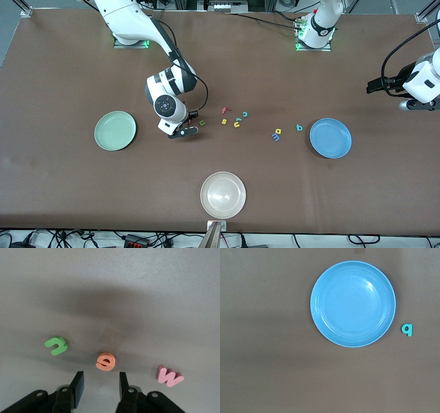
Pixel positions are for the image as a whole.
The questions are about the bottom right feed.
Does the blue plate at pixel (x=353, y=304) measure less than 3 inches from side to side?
No
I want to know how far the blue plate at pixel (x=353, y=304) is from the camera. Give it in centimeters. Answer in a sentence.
Seen from the camera, the blue plate at pixel (x=353, y=304) lies at a depth of 50.1 centimeters.
